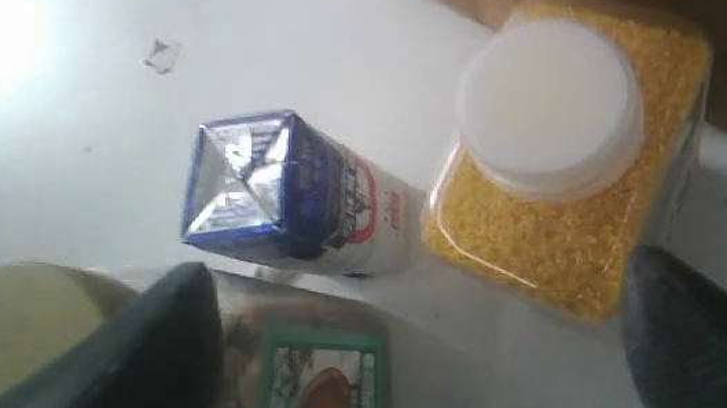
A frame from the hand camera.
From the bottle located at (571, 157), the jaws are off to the left as seen in the photo.
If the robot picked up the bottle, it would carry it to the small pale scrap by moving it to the left in the frame.
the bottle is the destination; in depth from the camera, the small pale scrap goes closer
